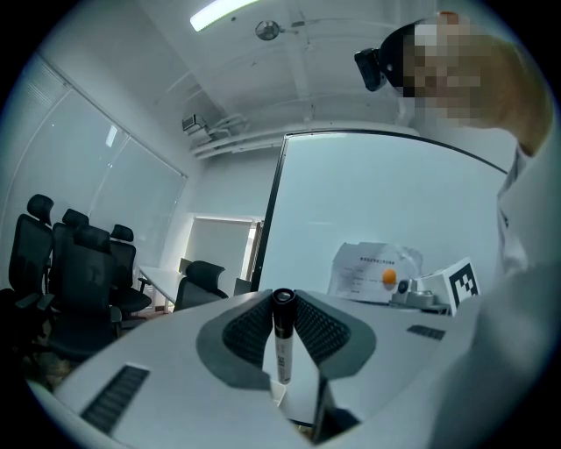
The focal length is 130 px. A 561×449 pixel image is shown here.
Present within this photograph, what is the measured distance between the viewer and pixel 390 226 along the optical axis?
245mm

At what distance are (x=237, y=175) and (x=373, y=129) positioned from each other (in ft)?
6.231

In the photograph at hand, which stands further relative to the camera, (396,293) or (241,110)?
(241,110)

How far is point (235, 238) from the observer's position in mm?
1755

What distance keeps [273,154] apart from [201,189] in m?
1.372

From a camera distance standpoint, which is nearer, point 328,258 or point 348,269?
point 348,269

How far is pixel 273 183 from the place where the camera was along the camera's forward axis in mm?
372

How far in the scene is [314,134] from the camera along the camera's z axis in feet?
1.263

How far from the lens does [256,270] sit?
306 mm

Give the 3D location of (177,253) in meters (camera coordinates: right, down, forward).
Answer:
(-1.739, 0.470, 1.857)

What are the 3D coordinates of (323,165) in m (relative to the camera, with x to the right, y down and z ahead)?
(0.117, -0.165, 0.340)

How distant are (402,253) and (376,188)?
0.532ft

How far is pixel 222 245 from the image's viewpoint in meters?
1.789

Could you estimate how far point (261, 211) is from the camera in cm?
160.1

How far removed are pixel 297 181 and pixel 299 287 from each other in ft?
0.873

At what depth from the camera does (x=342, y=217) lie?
285 mm

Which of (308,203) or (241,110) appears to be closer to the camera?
(308,203)

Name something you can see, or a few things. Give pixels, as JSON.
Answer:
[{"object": "marker", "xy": [282, 337]}]
